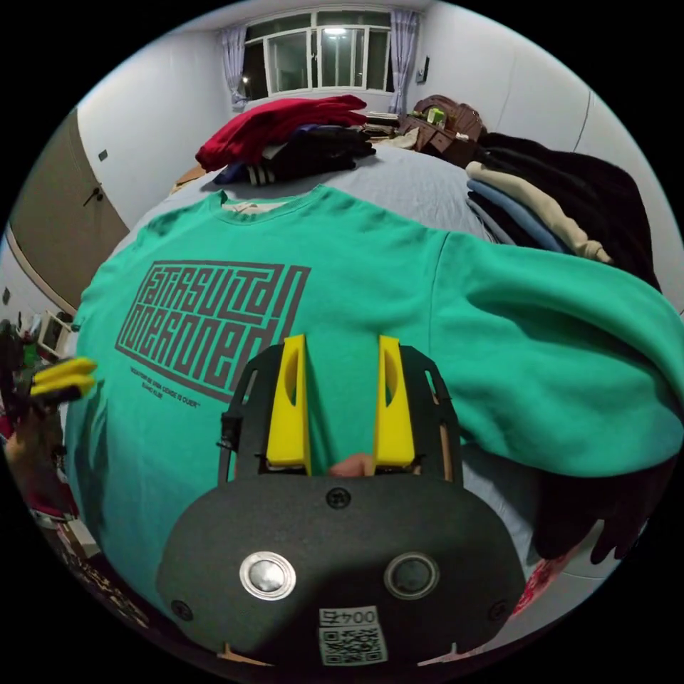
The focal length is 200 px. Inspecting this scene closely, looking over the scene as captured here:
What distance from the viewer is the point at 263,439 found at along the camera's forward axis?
0.066 meters

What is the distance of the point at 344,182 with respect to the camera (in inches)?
11.52

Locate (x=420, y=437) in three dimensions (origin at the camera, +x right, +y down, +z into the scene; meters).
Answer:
(0.030, 0.034, 0.067)

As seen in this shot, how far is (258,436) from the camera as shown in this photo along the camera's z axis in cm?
6.7

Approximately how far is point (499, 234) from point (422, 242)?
0.162 meters

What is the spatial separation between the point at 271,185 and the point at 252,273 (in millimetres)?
261

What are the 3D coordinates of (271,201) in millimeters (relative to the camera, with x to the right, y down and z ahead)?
(-114, -235, 256)

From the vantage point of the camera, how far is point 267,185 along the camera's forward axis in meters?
0.295

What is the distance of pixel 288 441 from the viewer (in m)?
0.066

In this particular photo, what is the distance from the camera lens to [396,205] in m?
0.261

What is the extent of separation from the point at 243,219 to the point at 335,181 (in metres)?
0.193

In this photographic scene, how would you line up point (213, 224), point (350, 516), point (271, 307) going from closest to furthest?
point (350, 516) → point (271, 307) → point (213, 224)

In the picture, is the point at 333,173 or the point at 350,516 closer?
the point at 350,516

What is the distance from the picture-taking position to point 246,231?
221 mm

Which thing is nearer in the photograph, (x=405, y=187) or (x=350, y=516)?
(x=350, y=516)

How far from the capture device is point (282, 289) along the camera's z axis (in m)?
0.179

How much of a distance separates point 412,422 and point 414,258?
186 mm

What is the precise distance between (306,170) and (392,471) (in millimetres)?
472

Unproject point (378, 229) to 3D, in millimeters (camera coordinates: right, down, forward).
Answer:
(46, -147, 218)

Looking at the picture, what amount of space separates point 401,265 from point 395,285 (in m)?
0.032

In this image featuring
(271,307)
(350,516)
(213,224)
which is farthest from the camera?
(213,224)

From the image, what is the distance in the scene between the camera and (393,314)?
0.164 meters

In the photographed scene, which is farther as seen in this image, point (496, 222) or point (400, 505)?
point (496, 222)
